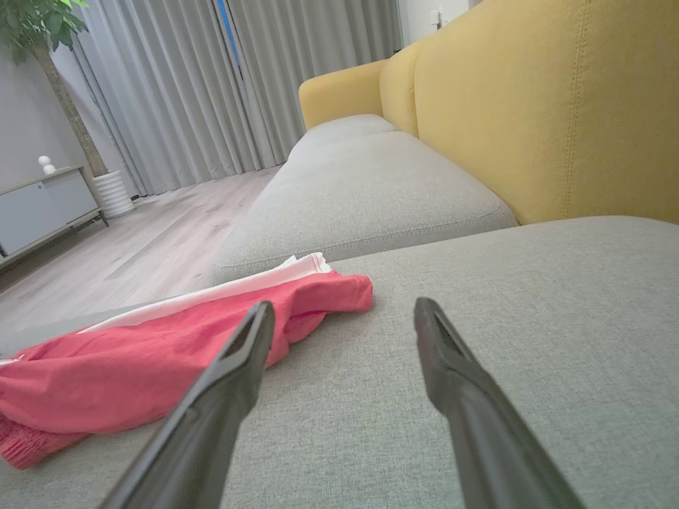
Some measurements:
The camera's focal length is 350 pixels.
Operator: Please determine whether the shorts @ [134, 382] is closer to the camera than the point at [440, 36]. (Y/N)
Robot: Y
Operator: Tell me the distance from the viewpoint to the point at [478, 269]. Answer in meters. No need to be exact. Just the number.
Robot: 0.34
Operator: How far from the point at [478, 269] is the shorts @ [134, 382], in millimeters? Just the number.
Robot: 302
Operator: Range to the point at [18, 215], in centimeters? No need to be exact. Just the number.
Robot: 204
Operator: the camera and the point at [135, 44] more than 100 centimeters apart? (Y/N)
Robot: Y
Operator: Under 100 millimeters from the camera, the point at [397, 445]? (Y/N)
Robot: N
